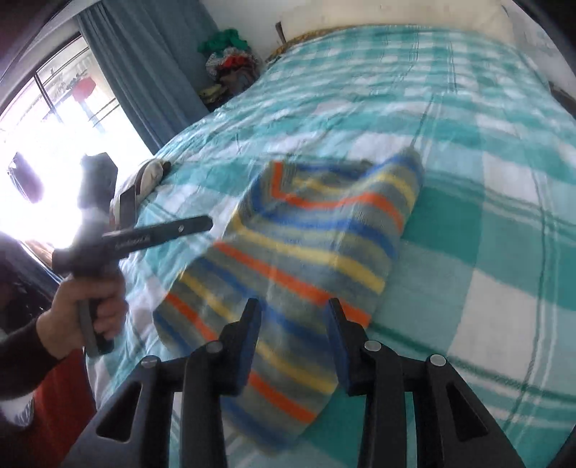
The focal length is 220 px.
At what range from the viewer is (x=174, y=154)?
73.4cm

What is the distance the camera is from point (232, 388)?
6.2 centimetres

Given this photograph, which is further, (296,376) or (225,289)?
(225,289)

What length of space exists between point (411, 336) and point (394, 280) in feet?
0.145

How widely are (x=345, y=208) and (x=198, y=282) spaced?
0.151m

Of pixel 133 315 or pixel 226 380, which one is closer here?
pixel 226 380

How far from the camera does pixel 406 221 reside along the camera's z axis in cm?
16.9

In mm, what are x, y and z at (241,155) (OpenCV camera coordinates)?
(-98, -182, 406)

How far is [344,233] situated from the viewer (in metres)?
0.153

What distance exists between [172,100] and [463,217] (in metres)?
2.045

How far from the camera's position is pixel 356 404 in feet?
0.361

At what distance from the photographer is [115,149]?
1.389m

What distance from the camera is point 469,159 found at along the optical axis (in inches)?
7.11

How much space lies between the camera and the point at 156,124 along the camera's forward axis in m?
1.409

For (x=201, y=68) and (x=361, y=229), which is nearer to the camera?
(x=361, y=229)

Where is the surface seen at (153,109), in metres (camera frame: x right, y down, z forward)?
(-1.138, -1.141, 1.319)

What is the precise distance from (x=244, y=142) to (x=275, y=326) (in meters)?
0.435
